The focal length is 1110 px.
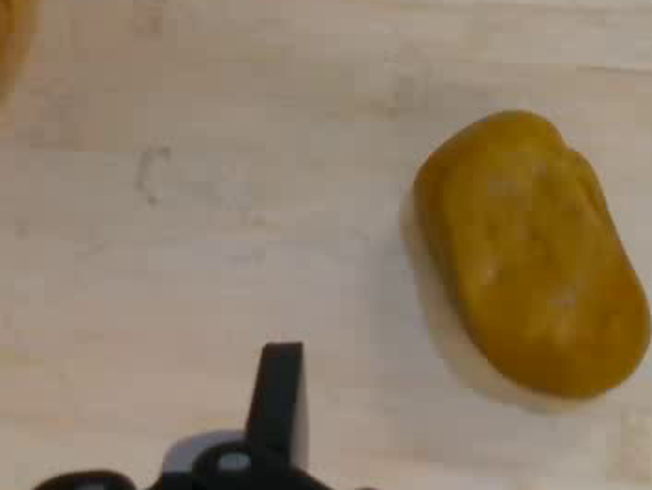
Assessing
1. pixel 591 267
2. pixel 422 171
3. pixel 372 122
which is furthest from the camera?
pixel 372 122

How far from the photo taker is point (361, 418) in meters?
0.368

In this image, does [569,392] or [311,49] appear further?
[311,49]

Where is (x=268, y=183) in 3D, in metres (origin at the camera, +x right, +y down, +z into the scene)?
(-0.020, -0.022, 0.394)

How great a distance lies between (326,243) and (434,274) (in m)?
0.039

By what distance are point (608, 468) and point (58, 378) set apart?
0.182 m

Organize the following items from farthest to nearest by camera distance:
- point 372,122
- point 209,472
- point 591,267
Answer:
point 372,122 > point 591,267 > point 209,472

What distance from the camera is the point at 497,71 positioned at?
40.1 cm

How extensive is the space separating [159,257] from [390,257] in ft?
0.262

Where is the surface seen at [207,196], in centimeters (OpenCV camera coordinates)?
(-4.2, -1.7, 39.4)

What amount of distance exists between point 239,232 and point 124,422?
7.4 centimetres

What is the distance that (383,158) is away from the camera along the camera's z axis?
1.292 ft

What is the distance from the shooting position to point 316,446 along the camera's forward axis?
0.366 metres

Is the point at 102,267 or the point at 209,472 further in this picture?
the point at 102,267

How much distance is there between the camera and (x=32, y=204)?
0.397m

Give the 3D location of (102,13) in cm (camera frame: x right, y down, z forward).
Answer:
(-8.4, -8.7, 41.8)

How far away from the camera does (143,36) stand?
1.358ft

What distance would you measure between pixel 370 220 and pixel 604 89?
0.097 meters

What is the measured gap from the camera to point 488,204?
338 millimetres

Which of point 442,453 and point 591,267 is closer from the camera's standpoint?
point 591,267

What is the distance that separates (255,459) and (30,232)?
280 mm

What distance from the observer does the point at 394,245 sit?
1.261 feet

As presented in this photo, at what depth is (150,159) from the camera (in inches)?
15.72
